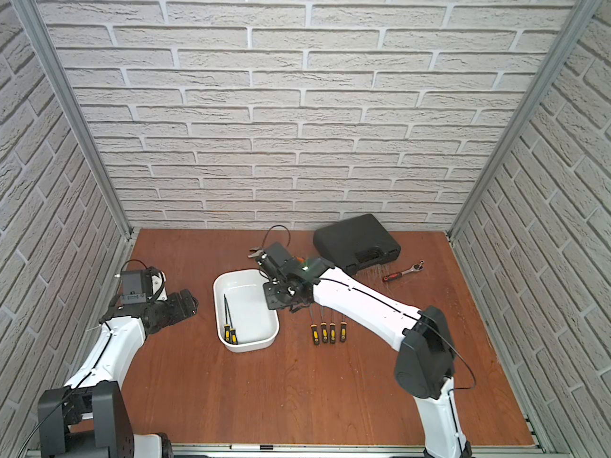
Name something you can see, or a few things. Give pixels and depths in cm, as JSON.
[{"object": "black plastic tool case", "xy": [367, 242], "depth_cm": 114.8}, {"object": "red handled ratchet wrench", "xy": [417, 267], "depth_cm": 111.5}]
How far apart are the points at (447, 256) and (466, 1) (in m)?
0.717
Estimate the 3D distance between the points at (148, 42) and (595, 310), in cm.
114.7
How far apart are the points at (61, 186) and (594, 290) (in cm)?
125.8
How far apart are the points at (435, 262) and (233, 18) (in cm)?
91.8
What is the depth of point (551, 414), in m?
0.839
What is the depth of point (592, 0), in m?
0.716
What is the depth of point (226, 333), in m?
0.965
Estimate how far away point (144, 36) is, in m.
0.795
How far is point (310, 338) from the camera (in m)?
0.970
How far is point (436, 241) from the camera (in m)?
1.217
